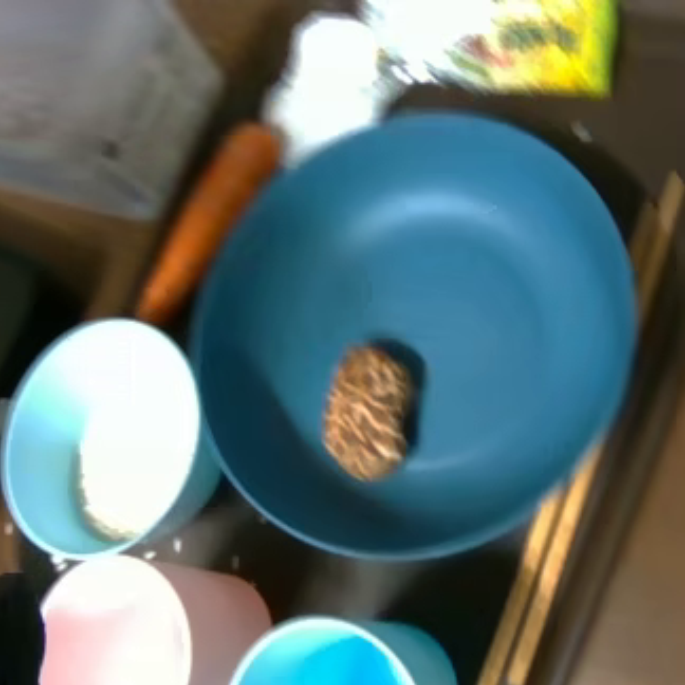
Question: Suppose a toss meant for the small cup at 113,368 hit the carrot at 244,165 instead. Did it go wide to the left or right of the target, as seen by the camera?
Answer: right

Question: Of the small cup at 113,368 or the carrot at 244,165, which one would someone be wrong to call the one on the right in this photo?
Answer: the small cup

